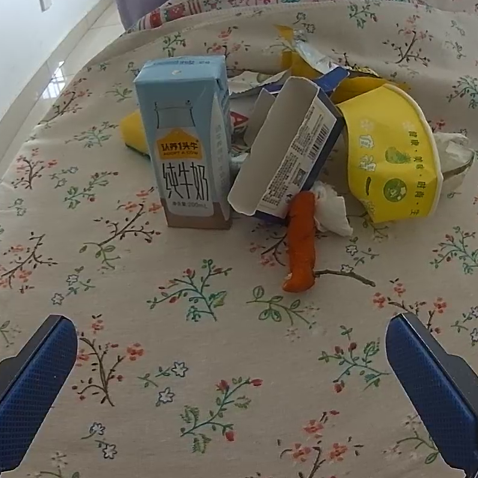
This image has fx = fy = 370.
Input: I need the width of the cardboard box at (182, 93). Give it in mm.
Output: about 50 mm
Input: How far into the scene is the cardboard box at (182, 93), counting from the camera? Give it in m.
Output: about 0.194 m
